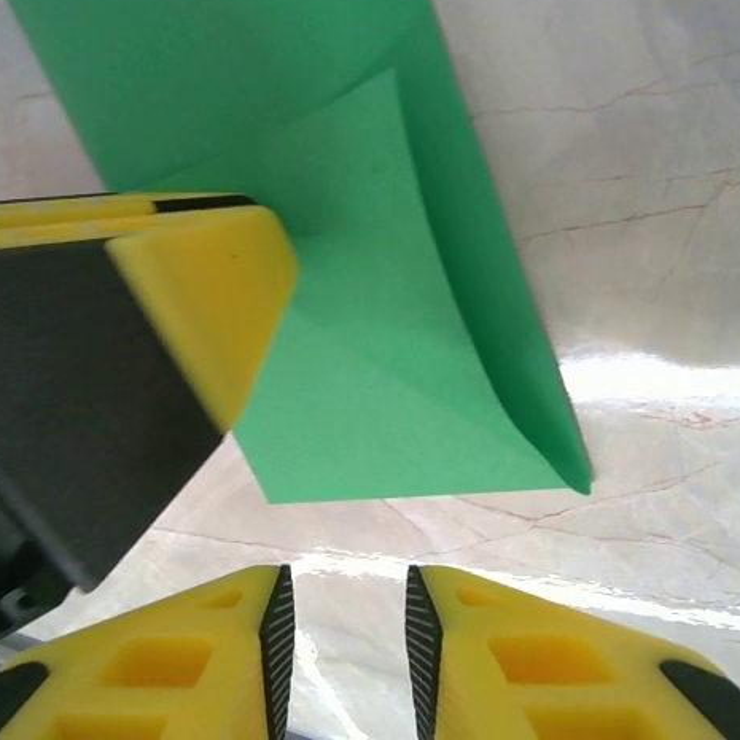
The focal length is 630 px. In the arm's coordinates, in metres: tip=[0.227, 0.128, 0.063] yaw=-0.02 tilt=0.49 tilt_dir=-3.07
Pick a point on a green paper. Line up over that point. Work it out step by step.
Green paper: pixel (172, 70)
Spot straight below the gripper: (470, 407)
Gap right in the image ≈ -0.071 m
Gap up in the image ≈ 0.067 m
Image right, in the arm's axes = (cos(yaw), sin(yaw)) = (cos(-0.02), sin(-0.02)) = (1.000, -0.020)
Image up, in the arm's axes = (-sin(yaw), cos(yaw)) = (0.020, 1.000)
Move = gap right × image right + gap up × image up = -0.071 × (1.000, -0.020) + 0.067 × (0.020, 1.000) = (-0.070, 0.068) m
New position = tip + move = (0.227, 0.128) + (-0.070, 0.068) = (0.157, 0.196) m
Distance to move = √((-0.070)² + 0.068²) = 0.098 m
Lined up before the move (within 0.02 m)? 0.098 ≥ 0.02, so no
